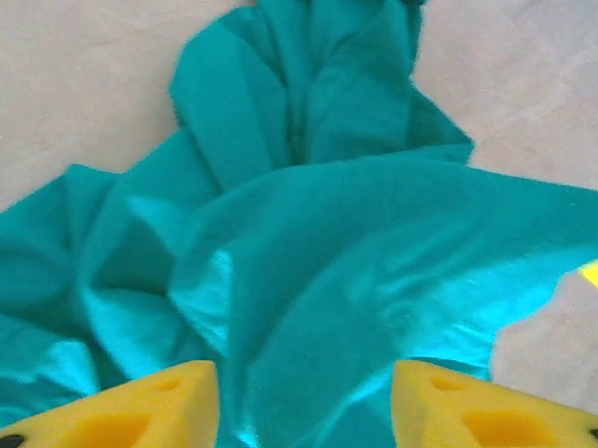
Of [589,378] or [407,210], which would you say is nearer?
[407,210]

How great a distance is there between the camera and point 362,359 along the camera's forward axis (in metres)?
0.131

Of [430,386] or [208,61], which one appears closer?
[430,386]

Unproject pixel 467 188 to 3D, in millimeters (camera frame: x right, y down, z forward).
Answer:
(52, -11, 141)

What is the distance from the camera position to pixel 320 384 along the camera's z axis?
13.0 cm

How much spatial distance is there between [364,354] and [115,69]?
215mm

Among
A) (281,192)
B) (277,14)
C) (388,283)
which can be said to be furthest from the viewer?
(277,14)

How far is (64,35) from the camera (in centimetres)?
25.0

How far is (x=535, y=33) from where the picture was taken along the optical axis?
40.7 centimetres

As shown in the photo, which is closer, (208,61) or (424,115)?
(208,61)

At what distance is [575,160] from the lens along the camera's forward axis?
0.396 m

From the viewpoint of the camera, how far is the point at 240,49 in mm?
244

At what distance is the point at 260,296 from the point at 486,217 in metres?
0.074

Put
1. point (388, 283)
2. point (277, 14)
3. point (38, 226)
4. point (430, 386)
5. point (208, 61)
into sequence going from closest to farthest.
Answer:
point (430, 386), point (388, 283), point (38, 226), point (208, 61), point (277, 14)

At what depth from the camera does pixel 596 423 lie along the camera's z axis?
0.066m

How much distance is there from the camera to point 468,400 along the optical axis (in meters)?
0.073

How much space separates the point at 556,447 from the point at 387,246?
81mm

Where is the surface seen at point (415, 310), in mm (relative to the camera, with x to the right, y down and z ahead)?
(33, 25, 133)

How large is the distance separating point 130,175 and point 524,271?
167mm

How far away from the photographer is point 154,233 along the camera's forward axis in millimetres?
208

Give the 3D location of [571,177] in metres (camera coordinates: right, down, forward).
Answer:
(0.233, -0.040, 0.390)

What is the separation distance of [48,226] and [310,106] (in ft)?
0.495

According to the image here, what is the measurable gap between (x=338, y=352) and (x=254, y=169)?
11.9 cm
